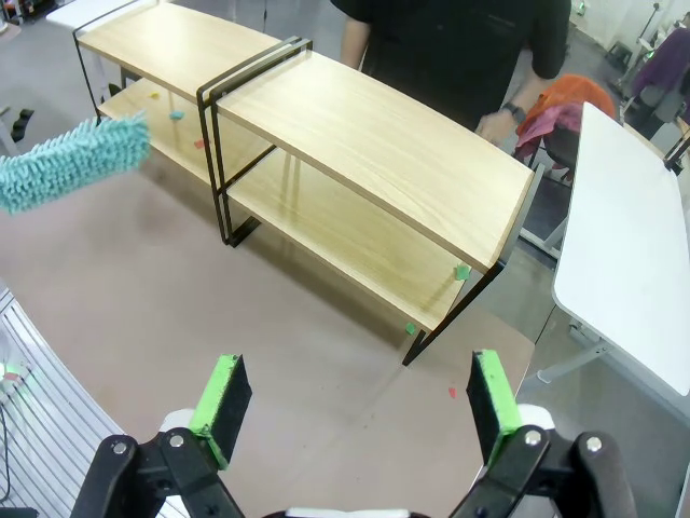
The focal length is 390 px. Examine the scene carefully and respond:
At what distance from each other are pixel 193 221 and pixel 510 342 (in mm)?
692

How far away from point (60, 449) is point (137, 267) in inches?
15.01

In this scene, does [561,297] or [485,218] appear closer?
[485,218]

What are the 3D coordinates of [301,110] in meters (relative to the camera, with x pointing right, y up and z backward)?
(-0.056, 0.200, -0.469)

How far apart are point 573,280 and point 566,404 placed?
100.6 centimetres

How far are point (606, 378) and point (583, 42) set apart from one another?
469.4 centimetres

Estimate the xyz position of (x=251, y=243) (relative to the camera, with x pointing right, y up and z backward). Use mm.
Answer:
(-184, 46, -754)

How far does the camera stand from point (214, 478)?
0.079 m

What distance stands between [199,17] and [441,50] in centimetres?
53.2

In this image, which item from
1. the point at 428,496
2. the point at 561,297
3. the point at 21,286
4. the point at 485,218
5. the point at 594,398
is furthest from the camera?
the point at 594,398

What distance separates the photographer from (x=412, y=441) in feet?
2.000

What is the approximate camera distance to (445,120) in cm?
50.3

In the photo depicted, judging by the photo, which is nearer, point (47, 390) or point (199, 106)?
point (199, 106)

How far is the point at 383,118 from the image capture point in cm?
48.5

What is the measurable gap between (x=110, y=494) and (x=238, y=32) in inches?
26.55

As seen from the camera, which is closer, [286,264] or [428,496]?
[428,496]

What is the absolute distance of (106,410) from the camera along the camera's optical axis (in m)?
0.546

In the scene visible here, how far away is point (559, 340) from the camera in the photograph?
167.1 centimetres

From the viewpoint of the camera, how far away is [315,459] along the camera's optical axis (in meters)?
0.574

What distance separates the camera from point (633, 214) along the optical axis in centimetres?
103.5

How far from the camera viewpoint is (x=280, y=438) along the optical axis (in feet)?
1.909

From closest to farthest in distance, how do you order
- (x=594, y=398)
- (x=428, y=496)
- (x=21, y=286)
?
(x=428, y=496) < (x=21, y=286) < (x=594, y=398)

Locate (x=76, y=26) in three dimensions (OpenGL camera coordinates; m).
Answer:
(-1.197, 1.069, -1.184)
